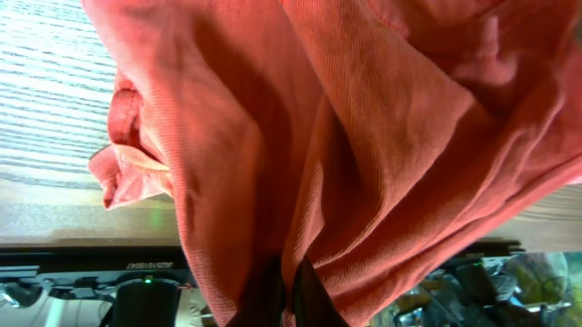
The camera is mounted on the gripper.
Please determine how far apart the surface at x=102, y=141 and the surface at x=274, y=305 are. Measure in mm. 188 millimetres
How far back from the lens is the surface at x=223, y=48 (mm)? 139 millimetres
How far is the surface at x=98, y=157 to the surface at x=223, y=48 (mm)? 131 millimetres
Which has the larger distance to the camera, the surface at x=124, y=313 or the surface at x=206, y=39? the surface at x=124, y=313
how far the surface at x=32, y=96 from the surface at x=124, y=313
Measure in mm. 237 millimetres
